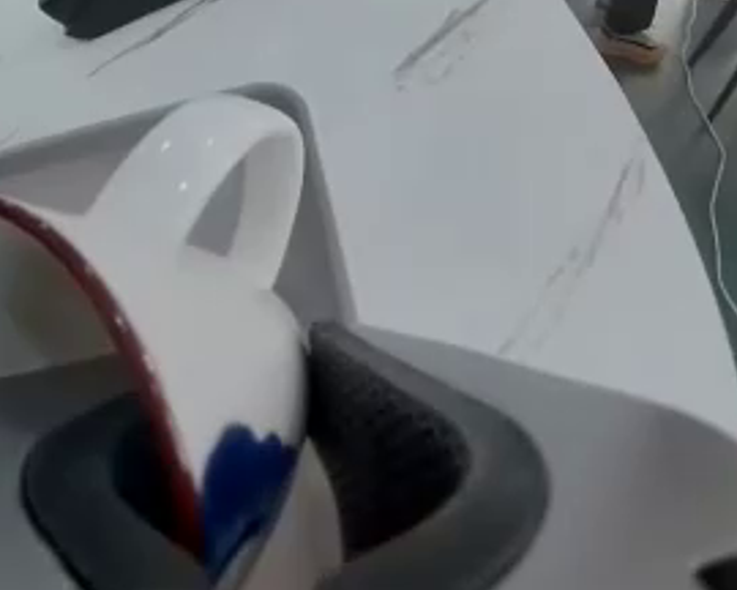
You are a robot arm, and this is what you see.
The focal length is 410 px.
[request] Compare the depth of the spot at pixel 525,361 and the spot at pixel 509,165. Which is farther?
A. the spot at pixel 509,165
B. the spot at pixel 525,361
[reply] A.
[request] Pick the nearer of the spot at pixel 427,91 and the spot at pixel 569,353.
A. the spot at pixel 569,353
B. the spot at pixel 427,91
[reply] A.
[request] From the spot at pixel 525,361, how far is the spot at pixel 569,353?
[reply] 18mm.
[request] In this picture, how far from the camera is the spot at pixel 634,263?
A. 79mm
B. 171mm
C. 368mm
[reply] B.
